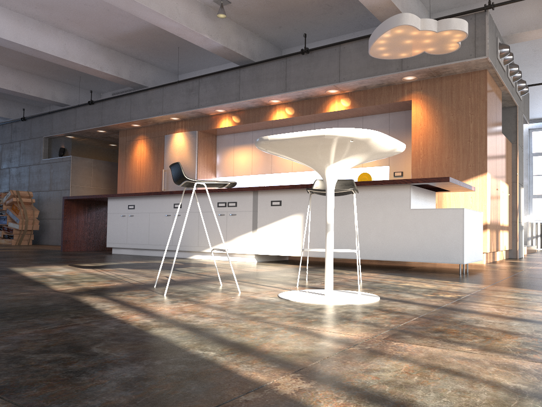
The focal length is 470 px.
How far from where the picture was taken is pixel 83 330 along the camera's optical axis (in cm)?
180

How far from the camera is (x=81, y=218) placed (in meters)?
8.47

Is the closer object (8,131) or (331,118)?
(331,118)

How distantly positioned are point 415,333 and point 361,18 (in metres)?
7.05

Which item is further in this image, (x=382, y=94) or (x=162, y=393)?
(x=382, y=94)

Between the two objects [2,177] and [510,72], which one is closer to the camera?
[510,72]

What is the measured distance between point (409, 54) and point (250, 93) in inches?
127

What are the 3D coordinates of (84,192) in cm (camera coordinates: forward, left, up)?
(1146, 504, 53)

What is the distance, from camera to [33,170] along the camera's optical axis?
12.1 m

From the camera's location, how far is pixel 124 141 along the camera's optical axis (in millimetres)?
10870

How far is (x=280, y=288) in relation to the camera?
3.27 m

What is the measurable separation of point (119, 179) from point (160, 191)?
1.41m

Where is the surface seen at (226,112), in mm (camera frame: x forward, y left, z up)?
(9159, 1256, 1974)

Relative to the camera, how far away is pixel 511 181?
831 cm

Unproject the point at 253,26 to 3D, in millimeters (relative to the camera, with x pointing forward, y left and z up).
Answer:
(8160, 659, 3261)

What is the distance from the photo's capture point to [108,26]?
27.1 ft

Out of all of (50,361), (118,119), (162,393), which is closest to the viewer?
(162,393)

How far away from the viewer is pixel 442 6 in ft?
24.1

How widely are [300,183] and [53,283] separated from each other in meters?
6.13

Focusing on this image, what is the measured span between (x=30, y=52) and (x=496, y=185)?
8113 mm

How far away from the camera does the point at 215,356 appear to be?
147 cm

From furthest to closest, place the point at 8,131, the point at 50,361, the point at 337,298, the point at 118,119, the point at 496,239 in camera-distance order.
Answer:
the point at 8,131
the point at 118,119
the point at 496,239
the point at 337,298
the point at 50,361

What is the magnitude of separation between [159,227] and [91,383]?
6010mm
